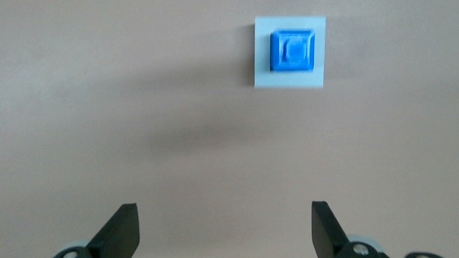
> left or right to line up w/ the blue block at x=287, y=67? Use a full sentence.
Aligning the TCP with the blue block at x=287, y=67 requires a shift to the right.
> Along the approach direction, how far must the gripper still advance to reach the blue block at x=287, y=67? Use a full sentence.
The remaining forward travel before the fingers are even with the blue block at x=287, y=67 is 0.216 metres.
